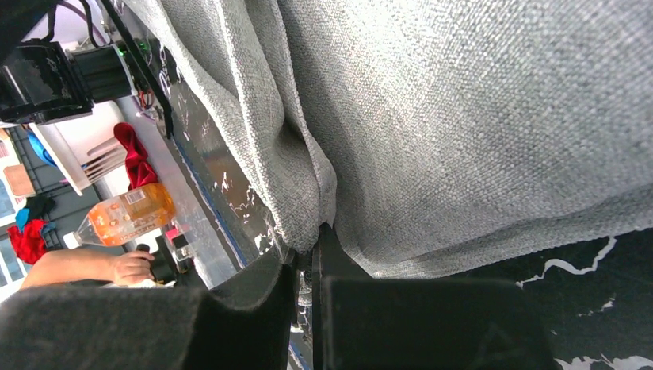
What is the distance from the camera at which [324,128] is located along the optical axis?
0.143 metres

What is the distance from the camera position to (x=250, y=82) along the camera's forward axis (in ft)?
0.429

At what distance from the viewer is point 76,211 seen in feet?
6.896

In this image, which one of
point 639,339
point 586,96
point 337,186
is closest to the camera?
point 586,96

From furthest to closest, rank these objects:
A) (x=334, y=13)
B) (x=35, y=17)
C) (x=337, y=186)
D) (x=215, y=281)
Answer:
(x=215, y=281), (x=35, y=17), (x=337, y=186), (x=334, y=13)

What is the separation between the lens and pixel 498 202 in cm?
8.7

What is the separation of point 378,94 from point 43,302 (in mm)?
100

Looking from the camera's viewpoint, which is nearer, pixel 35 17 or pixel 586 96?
pixel 586 96

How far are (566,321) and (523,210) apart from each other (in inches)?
1.67

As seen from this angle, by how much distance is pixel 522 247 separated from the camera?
3.81 inches

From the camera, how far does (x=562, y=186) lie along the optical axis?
0.073 m

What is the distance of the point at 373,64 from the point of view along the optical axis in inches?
4.30

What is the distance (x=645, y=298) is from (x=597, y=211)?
0.024 m

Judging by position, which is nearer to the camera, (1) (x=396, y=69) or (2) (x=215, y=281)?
(1) (x=396, y=69)

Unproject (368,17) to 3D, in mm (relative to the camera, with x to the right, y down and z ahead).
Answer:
(13, -50, 102)

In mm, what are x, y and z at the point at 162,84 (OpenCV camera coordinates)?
(-176, -108, 369)

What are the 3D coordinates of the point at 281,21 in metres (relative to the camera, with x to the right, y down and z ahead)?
(-0.017, -0.062, 0.131)

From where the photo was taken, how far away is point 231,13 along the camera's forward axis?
130 millimetres

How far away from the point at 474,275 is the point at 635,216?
55mm

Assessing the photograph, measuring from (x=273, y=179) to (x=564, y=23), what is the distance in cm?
9.2

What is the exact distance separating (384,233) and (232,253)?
12.44 inches

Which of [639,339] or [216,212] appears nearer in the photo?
[639,339]

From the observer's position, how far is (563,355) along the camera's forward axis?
10.3 cm
